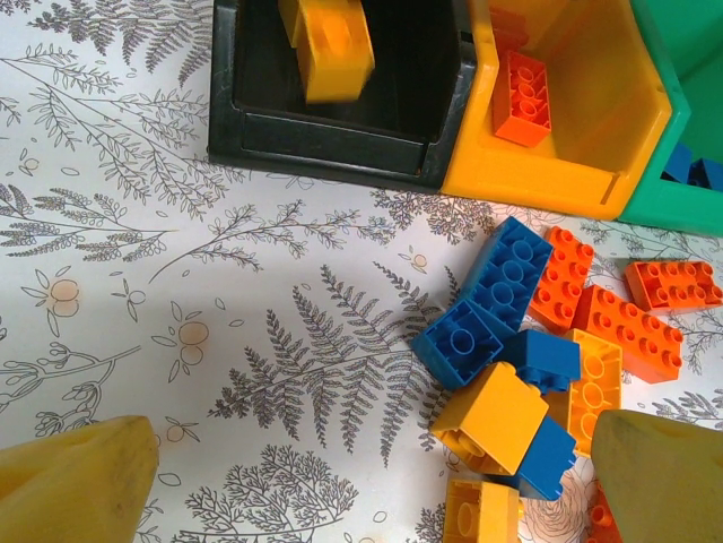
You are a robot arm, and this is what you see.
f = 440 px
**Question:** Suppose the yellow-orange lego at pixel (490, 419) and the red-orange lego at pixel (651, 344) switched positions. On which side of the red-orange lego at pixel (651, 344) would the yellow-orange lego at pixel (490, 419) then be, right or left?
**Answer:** right

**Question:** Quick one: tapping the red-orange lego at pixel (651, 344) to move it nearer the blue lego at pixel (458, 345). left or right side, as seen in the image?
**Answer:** right

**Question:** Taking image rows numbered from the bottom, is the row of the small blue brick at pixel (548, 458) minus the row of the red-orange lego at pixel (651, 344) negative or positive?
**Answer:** negative

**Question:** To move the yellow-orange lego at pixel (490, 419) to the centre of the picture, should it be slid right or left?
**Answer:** left

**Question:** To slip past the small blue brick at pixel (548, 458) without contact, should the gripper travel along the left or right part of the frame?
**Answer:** left

